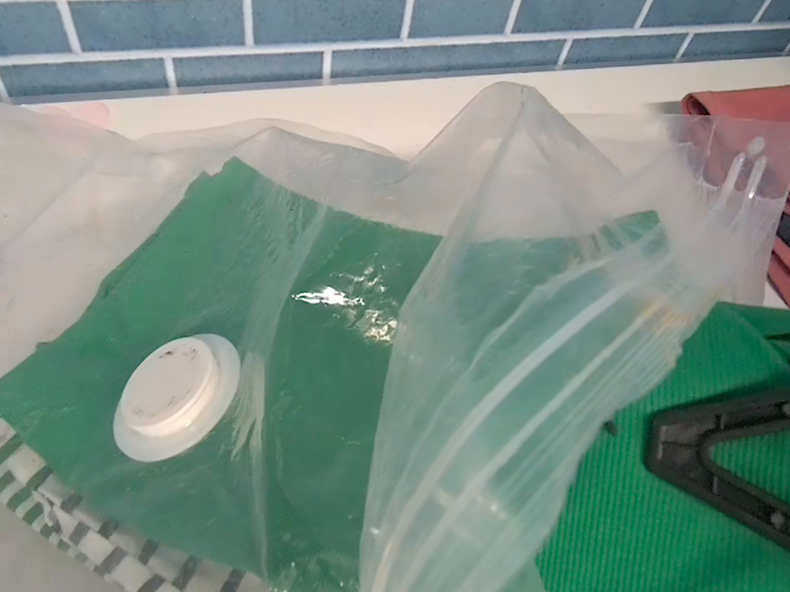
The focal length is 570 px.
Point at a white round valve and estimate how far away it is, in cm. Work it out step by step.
Location: (176, 395)
Edges: (141, 363), (210, 432)
Apparent span = sqrt((210 - 141)^2 + (432 - 363)^2) = 98 px
Physical span: about 4.0 cm
Distance from the camera = focal length * physical span / apparent span = 570 * 4.0 / 98 = 23.3 cm
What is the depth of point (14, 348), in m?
0.290
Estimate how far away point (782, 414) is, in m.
0.153
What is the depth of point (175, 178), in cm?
36.2
